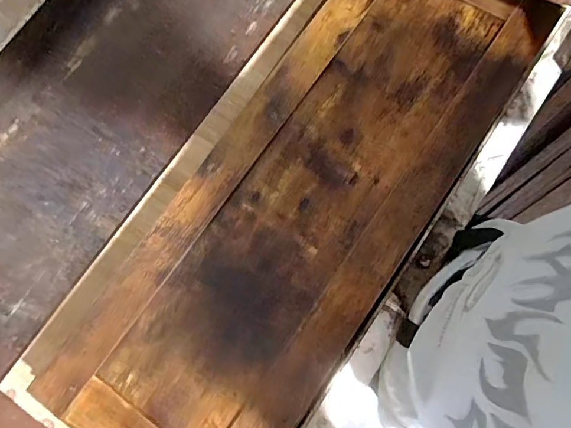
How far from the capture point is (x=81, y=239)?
69.9 cm

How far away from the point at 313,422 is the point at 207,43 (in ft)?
2.054

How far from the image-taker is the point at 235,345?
1.842ft

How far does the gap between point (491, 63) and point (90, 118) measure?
63.0 cm

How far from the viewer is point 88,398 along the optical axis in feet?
1.828

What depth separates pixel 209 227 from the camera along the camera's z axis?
23.85 inches

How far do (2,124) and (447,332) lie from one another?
0.752 metres

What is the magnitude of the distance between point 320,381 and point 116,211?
0.412m

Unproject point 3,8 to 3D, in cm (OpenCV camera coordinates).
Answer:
(-47.8, -34.7, 76.2)

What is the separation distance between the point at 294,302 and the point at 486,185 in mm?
359

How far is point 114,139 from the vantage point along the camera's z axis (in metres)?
0.736

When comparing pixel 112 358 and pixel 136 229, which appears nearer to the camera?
pixel 112 358

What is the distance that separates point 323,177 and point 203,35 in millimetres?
352

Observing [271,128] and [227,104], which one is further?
[227,104]

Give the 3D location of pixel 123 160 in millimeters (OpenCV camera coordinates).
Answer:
(-264, -87, 729)

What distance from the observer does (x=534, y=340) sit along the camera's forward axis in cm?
26.3

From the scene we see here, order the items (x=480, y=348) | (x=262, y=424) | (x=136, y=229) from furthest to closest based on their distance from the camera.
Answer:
(x=136, y=229) → (x=262, y=424) → (x=480, y=348)

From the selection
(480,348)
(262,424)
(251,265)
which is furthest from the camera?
(251,265)

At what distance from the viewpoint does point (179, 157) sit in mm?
715

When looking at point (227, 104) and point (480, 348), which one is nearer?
point (480, 348)

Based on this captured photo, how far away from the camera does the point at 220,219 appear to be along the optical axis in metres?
0.609

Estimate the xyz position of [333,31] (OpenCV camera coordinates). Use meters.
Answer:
(0.071, -0.271, 0.670)

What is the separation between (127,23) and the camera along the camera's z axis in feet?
2.569
